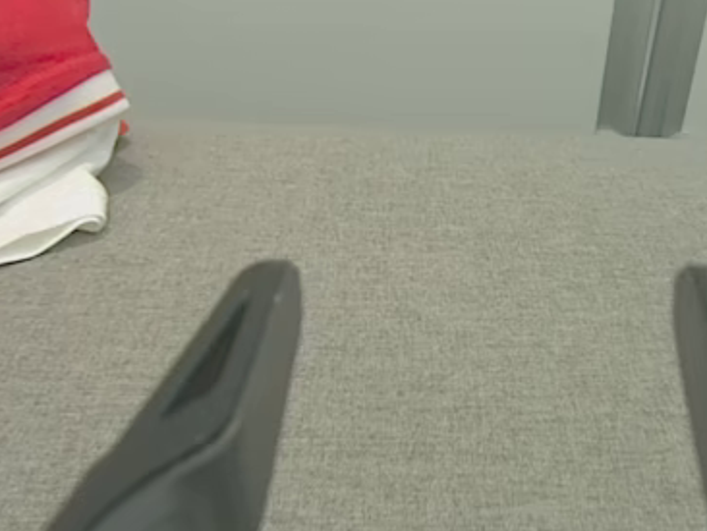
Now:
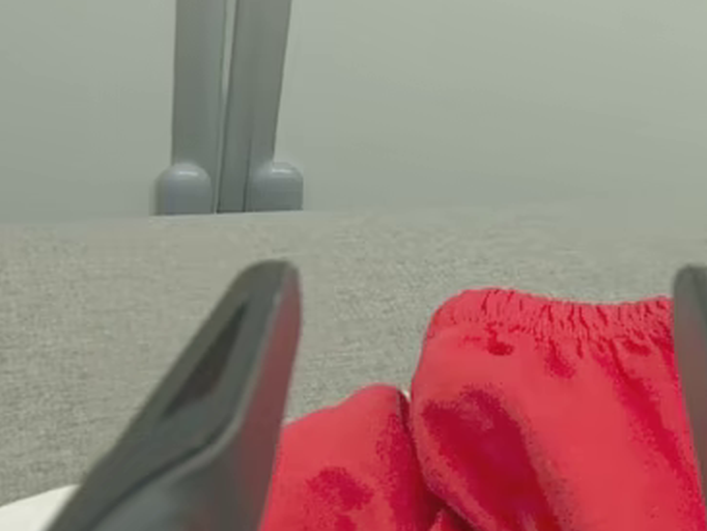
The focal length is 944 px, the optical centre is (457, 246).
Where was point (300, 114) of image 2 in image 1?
out of view
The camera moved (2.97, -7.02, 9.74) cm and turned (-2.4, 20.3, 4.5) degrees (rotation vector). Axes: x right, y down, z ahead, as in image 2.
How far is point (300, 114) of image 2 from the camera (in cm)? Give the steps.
Match in image 1: out of view, so can't triangulate
Depth by eye ≈ 69.6 cm
